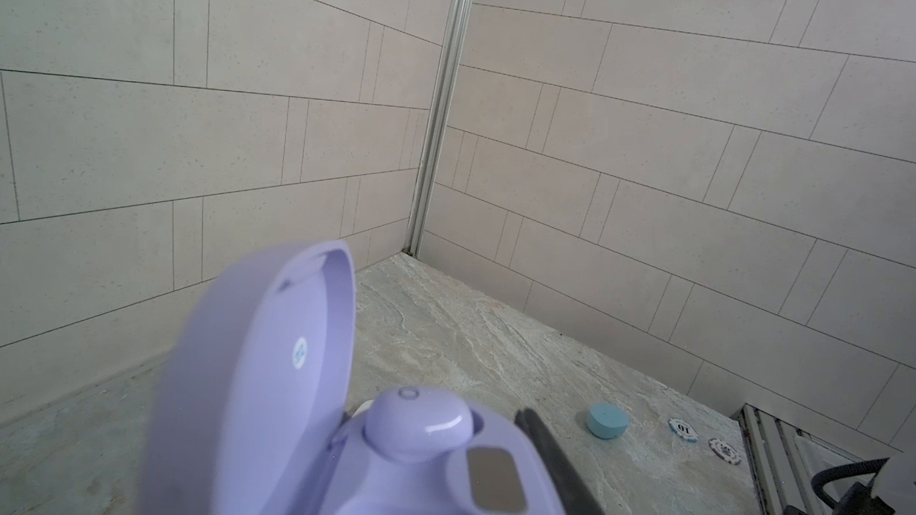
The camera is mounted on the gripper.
approx. length of the lilac earbud at <419, 425>	2.2cm.
depth reading for the lilac earbud at <419, 425>	7.6cm.
